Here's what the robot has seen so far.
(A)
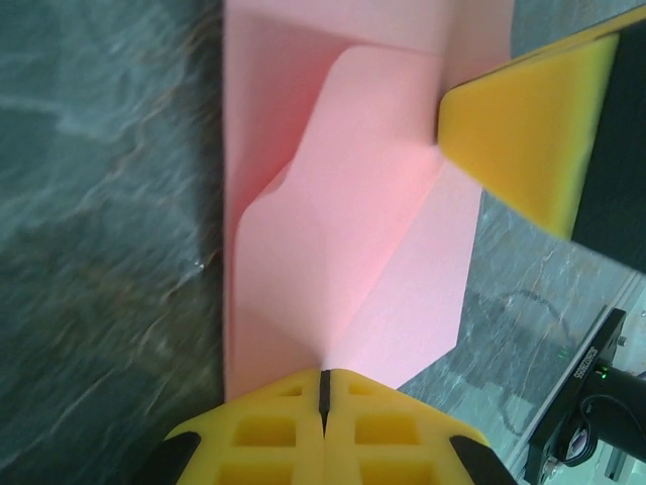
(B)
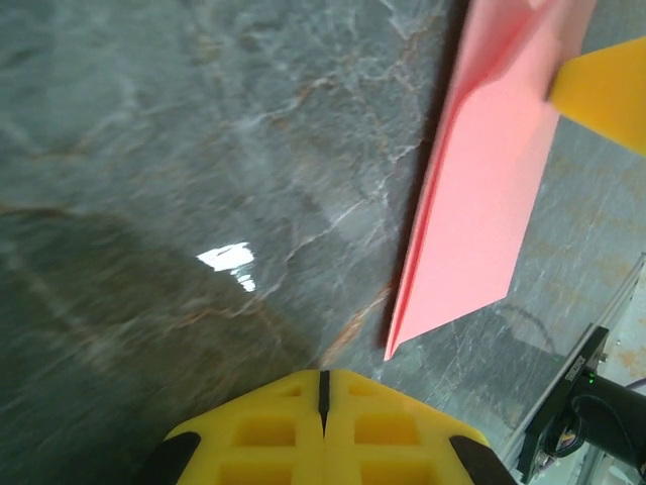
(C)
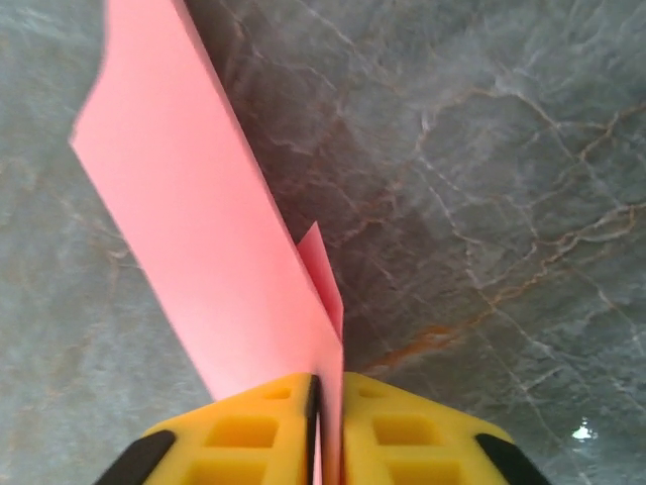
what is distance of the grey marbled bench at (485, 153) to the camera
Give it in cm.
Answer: approx. 8.1 centimetres
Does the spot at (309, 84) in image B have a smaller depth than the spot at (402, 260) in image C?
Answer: yes
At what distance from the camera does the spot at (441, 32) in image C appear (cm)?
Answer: approx. 8.0 centimetres
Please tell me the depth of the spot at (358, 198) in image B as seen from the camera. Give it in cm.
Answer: approx. 8.5 centimetres
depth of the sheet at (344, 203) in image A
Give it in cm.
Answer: approx. 8.4 centimetres
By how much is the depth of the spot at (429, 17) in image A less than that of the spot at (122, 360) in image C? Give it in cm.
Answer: 8.9 centimetres
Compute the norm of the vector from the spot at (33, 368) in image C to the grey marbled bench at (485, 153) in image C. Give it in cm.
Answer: approx. 27.0 centimetres
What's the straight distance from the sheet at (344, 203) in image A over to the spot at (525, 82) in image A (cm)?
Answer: approx. 4.1 centimetres
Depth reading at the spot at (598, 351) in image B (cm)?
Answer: approx. 42.0 centimetres
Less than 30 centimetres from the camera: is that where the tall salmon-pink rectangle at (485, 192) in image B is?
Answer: yes
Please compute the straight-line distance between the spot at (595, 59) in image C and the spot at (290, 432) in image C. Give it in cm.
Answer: approx. 8.2 centimetres
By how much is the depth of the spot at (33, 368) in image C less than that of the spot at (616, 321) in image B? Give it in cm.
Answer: 29.5 centimetres
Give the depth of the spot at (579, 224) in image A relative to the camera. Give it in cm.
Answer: approx. 7.4 centimetres
